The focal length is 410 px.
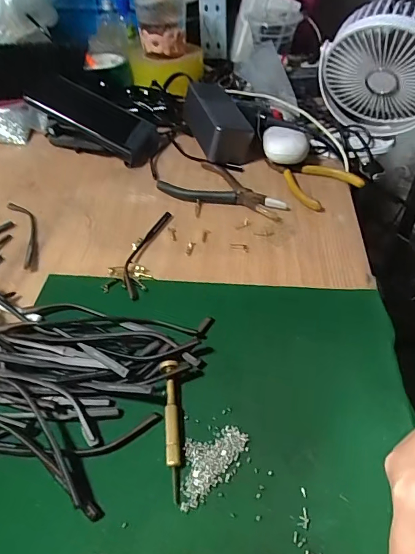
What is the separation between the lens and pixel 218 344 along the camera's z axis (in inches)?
13.34

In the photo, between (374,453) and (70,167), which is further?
(70,167)

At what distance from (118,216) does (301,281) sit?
22.2 centimetres

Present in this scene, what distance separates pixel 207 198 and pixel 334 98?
24.9cm

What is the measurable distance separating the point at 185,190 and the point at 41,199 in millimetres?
181

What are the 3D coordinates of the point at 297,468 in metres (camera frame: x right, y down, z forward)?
(0.058, 0.123, 0.265)

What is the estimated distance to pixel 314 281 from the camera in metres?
0.380

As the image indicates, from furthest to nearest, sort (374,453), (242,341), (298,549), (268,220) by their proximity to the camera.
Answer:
(268,220) > (242,341) > (374,453) > (298,549)

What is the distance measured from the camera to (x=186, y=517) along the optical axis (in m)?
0.247

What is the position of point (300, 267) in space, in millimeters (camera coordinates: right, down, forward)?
(89, -9, 397)

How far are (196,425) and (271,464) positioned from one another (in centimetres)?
5.6

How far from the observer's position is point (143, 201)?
487 millimetres

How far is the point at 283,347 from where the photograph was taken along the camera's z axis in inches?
13.21

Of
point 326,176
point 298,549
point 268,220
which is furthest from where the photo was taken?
point 326,176

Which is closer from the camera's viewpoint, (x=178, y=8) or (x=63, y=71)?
(x=63, y=71)

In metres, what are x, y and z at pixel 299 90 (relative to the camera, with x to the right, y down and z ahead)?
(0.154, -0.311, 0.689)

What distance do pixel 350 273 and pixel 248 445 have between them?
0.636 ft

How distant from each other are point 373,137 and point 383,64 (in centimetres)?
9.7

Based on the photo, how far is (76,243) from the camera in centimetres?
43.9

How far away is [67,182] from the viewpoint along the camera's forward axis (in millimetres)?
539

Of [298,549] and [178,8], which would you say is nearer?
[298,549]

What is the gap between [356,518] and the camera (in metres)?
0.243

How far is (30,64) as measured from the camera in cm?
57.5
